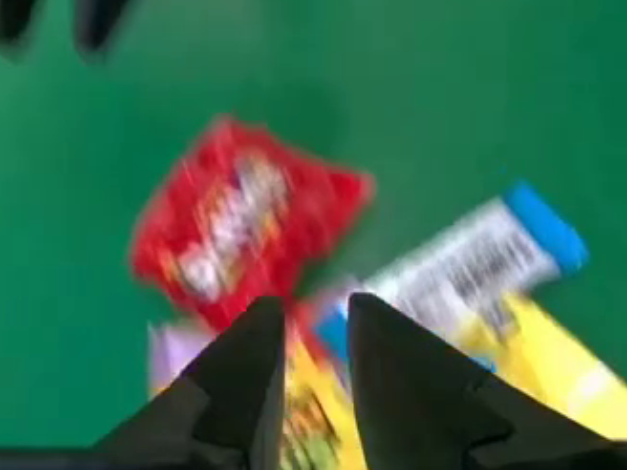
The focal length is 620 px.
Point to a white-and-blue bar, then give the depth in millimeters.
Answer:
[463,266], 215 millimeters

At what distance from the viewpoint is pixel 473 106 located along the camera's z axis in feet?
0.838

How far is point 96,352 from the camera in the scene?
0.715ft

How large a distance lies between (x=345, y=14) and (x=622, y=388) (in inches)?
7.43

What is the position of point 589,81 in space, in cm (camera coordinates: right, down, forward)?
(11.2, -6.3, 25.8)

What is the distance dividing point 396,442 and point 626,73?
231mm

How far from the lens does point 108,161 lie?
0.833 ft

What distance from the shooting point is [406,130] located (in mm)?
252

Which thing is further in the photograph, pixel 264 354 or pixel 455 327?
pixel 455 327

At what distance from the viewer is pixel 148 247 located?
226 millimetres

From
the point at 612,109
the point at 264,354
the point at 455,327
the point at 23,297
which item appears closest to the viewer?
the point at 264,354

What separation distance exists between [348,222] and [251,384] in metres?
0.165

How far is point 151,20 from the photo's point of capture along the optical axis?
0.948 feet

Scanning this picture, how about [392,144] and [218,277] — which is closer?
[218,277]

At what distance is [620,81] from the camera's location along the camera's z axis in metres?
0.257

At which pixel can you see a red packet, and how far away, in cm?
(245, 220), 22.7 cm

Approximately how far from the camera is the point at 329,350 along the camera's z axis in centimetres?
20.5

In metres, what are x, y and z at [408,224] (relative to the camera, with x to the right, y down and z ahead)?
(0.035, -0.004, 0.233)

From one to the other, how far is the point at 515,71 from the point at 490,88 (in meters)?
0.014
